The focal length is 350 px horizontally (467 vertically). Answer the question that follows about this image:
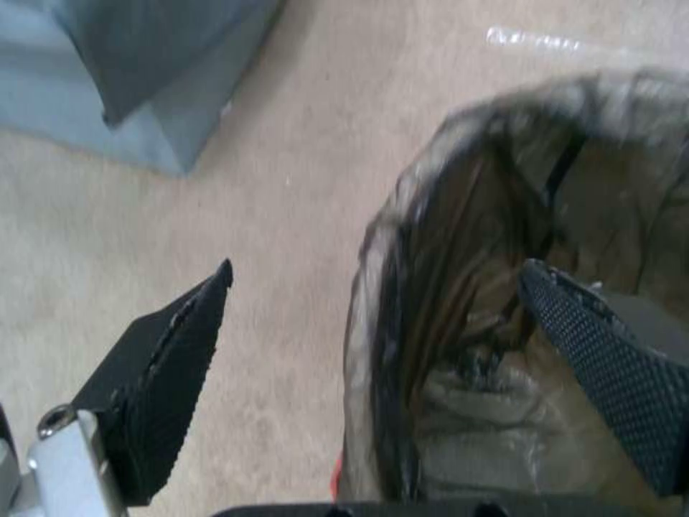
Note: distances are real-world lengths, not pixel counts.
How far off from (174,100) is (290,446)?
1.216 ft

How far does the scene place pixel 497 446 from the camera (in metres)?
0.351

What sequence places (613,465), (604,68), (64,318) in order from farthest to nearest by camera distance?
(604,68) > (64,318) > (613,465)

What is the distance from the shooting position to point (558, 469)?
1.107ft

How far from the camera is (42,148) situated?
1.958ft

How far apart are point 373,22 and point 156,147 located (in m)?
0.408

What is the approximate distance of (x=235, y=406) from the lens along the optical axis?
389 mm

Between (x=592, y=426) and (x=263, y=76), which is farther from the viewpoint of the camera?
(x=263, y=76)

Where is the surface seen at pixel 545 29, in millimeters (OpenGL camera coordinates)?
(349, 307, -605)

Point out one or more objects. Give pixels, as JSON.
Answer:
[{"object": "trash bin", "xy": [503, 179]}]

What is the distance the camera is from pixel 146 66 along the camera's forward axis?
1.296ft

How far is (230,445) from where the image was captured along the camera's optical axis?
0.373 metres

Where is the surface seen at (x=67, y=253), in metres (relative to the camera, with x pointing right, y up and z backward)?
(-0.392, 0.013, -0.501)

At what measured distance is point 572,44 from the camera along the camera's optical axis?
1.916 feet

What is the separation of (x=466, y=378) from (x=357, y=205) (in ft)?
0.714

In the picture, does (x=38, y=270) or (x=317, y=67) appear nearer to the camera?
(x=38, y=270)

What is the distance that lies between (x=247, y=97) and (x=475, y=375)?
18.94 inches

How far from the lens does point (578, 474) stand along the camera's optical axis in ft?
1.094
